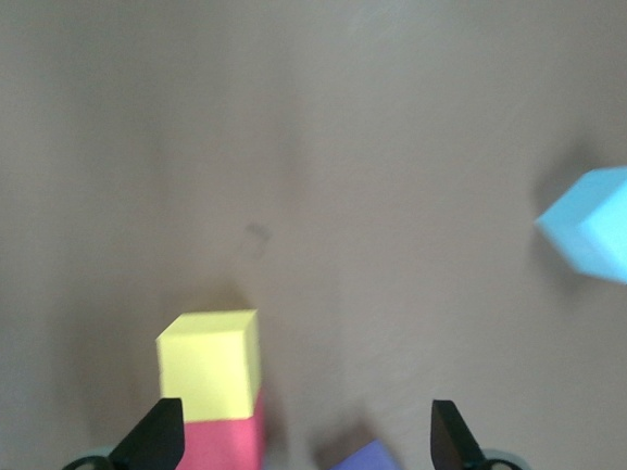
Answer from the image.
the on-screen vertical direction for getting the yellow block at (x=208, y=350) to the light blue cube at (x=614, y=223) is up
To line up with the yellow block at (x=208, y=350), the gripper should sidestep left.
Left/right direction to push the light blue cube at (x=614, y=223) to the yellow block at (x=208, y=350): left.
